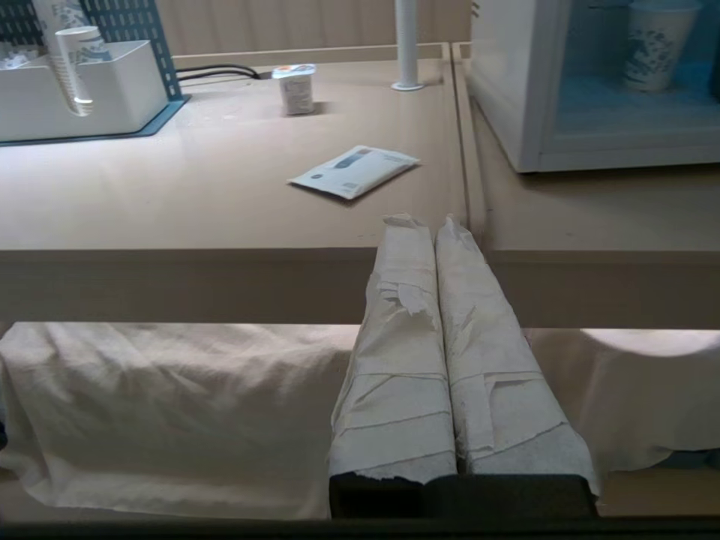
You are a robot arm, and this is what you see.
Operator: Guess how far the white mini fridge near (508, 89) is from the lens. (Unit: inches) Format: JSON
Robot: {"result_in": 20.1}
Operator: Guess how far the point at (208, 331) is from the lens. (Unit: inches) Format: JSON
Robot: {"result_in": 32.2}
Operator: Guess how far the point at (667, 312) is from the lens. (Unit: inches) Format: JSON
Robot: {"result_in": 17.5}
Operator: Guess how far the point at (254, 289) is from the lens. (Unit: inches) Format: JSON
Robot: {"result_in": 19.2}
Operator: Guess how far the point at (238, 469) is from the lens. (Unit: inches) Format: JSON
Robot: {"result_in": 31.3}
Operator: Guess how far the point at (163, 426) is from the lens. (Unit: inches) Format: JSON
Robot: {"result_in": 31.8}
